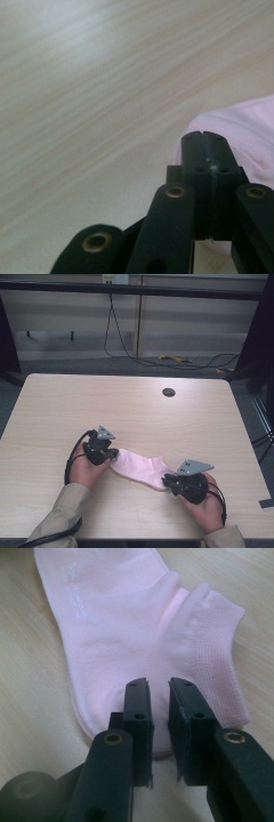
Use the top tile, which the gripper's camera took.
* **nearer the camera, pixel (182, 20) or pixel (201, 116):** Pixel (201, 116).
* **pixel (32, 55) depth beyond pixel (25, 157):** 3.3 centimetres.
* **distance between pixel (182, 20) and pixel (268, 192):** 15.7 centimetres.
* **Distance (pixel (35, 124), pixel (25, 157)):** 2.0 centimetres.
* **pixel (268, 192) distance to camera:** 6.6 centimetres.
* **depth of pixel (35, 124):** 15.3 centimetres.
